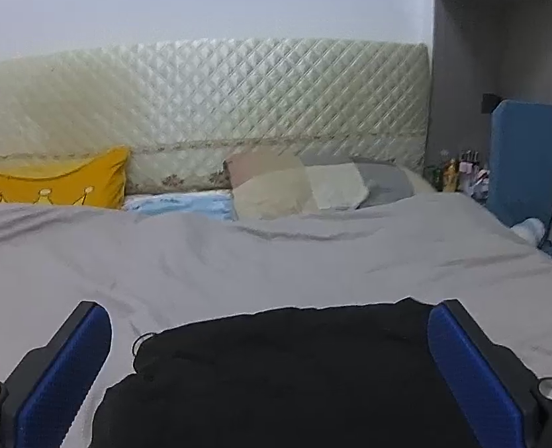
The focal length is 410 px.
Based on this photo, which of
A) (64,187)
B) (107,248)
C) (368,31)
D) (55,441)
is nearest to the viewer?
(55,441)

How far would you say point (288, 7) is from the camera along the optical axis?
4.156 ft

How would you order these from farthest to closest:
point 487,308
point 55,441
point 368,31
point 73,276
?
point 368,31 > point 73,276 > point 487,308 > point 55,441

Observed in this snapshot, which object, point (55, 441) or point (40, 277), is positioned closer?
point (55, 441)

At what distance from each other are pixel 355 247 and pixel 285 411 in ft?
2.00

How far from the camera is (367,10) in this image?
132.7cm

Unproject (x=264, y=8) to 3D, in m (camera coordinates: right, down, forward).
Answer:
(-0.039, -0.730, 1.252)

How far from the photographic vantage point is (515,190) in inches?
45.50

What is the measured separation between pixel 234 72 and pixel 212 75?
7.4 cm

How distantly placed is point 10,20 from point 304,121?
1117 millimetres

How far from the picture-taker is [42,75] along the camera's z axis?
1.12m

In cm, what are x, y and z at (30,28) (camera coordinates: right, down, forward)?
(-85.2, -65.6, 110.2)

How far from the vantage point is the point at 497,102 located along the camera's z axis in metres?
1.48

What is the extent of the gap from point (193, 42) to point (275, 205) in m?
0.60

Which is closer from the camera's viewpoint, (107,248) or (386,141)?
(107,248)

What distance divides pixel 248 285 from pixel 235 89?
0.73 metres

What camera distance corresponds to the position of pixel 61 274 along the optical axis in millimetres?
804

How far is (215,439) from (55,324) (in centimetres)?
45.8

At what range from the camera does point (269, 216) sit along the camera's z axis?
1.11m

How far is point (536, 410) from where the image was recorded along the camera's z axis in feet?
0.22

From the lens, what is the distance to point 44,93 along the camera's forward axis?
1145 mm

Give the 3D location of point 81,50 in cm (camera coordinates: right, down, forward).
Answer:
(-63.5, -55.1, 113.1)

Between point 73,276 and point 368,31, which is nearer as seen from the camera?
point 73,276
